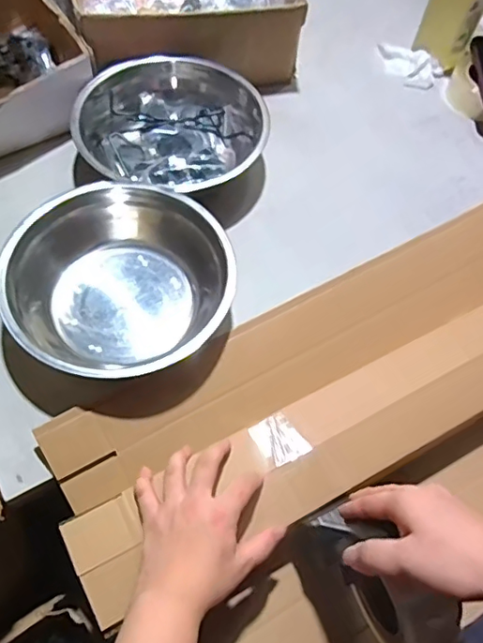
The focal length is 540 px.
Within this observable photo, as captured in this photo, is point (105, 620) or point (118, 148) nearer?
point (105, 620)

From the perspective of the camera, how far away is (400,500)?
1.272 ft

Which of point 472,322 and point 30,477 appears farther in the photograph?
point 472,322

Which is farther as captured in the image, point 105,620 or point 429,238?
point 429,238

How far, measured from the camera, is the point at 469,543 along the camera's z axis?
1.140ft

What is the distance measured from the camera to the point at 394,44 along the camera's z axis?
957 millimetres

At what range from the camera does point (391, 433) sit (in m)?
0.597

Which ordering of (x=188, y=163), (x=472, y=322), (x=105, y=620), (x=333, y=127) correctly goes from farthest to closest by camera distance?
(x=333, y=127) > (x=188, y=163) > (x=472, y=322) > (x=105, y=620)

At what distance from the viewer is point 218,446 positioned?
498 mm

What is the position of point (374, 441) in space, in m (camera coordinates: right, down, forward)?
(0.145, 0.131, 0.587)

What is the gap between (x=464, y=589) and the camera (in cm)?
33.3

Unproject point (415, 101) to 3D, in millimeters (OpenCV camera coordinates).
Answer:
(274, -347, 886)

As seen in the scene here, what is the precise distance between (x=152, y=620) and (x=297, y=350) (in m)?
0.351

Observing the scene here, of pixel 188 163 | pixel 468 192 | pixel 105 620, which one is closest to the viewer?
pixel 105 620

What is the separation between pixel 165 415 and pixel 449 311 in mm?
403

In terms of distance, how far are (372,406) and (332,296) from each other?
0.492 ft

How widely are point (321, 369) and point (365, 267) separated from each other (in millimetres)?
144

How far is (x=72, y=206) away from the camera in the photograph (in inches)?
23.86

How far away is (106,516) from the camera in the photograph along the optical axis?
19.01 inches

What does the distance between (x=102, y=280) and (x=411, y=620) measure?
1.594 ft

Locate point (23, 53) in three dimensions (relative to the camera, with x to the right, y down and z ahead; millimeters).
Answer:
(-333, -408, 834)

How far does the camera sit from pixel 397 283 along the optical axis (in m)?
0.707

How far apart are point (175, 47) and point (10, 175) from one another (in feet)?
1.005
